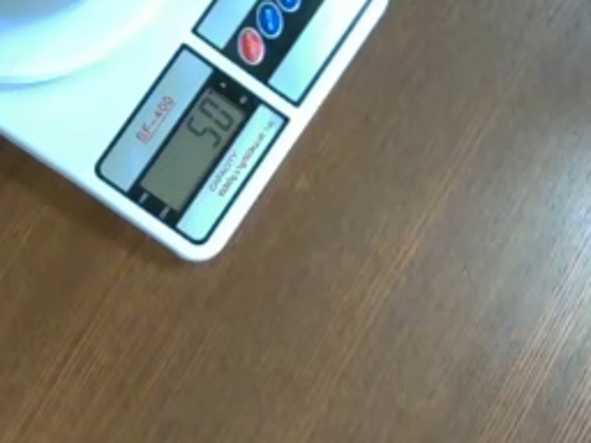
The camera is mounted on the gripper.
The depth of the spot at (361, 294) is 33.3 centimeters.
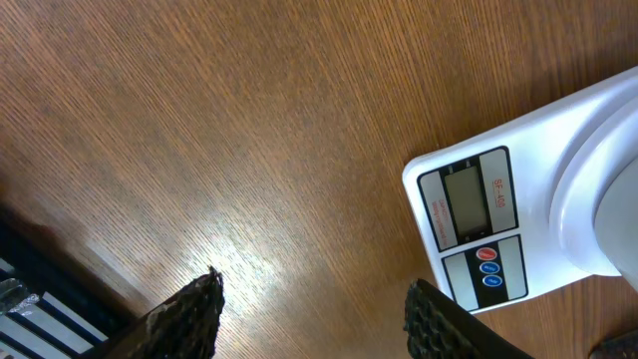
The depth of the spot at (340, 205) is 22.0 centimeters.
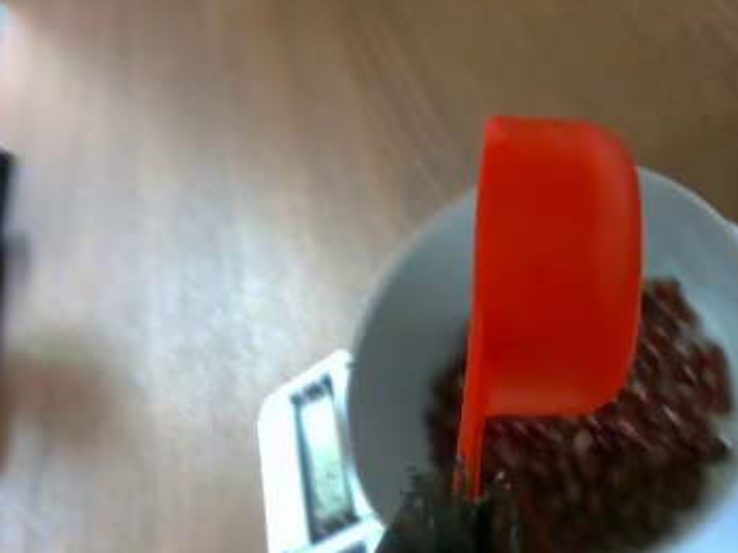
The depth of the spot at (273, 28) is 51.4 centimeters.
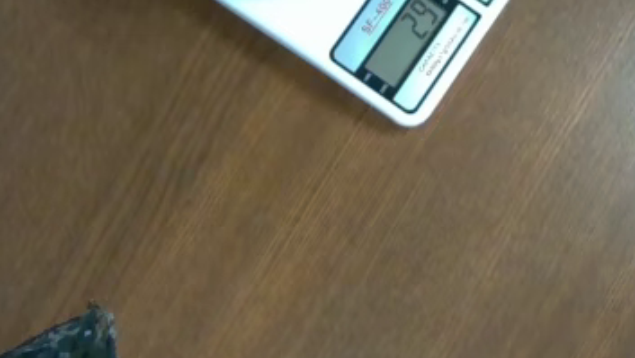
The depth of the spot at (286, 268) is 32.6 centimeters.
